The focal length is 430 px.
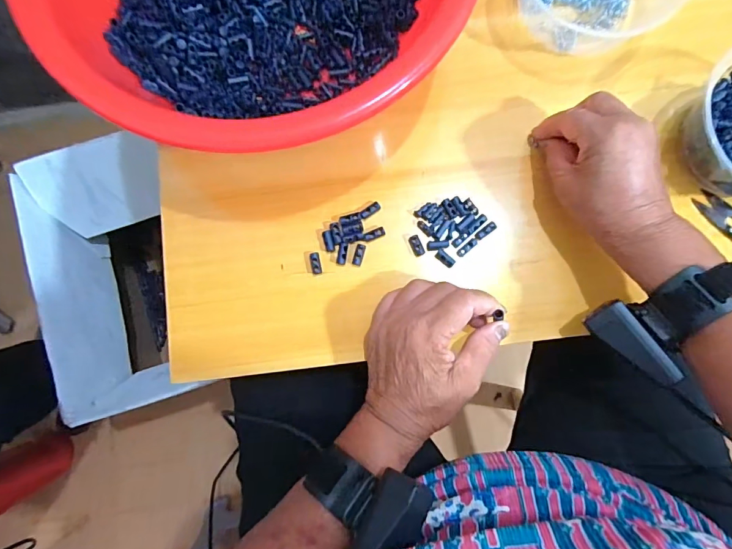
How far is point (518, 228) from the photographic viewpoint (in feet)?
1.20

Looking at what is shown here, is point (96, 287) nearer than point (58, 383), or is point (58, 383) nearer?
point (58, 383)

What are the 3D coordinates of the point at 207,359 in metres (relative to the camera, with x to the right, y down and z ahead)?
(-0.136, 0.073, 0.367)

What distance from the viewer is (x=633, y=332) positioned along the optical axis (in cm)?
31.0

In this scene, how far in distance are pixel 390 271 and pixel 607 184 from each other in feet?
0.58

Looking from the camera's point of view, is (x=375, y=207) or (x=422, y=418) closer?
(x=422, y=418)

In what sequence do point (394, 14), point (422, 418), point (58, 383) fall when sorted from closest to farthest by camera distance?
1. point (422, 418)
2. point (394, 14)
3. point (58, 383)

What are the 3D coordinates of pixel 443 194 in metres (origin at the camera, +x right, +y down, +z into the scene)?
(0.069, -0.071, 0.373)

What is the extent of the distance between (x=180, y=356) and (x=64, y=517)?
748 millimetres

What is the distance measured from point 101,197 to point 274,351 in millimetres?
480

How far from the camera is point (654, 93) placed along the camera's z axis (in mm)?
385

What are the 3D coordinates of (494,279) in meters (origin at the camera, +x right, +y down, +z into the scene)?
(0.110, 0.004, 0.362)

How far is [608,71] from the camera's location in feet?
1.24

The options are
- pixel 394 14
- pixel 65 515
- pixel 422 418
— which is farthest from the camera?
pixel 65 515

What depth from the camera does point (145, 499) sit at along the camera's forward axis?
82.5 centimetres

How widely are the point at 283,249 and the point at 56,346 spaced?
436 mm

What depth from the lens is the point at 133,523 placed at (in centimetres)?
81.1

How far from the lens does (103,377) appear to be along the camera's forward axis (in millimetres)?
659

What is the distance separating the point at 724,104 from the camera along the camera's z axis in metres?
0.34

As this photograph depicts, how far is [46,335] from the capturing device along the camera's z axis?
23.33 inches

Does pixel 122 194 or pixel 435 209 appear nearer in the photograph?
pixel 435 209

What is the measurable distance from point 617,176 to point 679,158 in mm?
130

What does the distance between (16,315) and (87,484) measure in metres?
0.38
